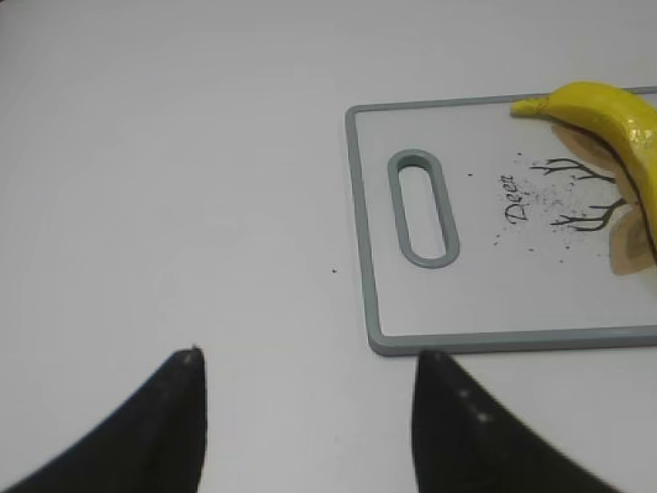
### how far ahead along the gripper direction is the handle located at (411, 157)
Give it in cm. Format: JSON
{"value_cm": 35.5}

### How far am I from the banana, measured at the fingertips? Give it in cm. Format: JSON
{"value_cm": 38.6}

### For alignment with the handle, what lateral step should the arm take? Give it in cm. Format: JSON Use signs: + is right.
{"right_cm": 8.2}

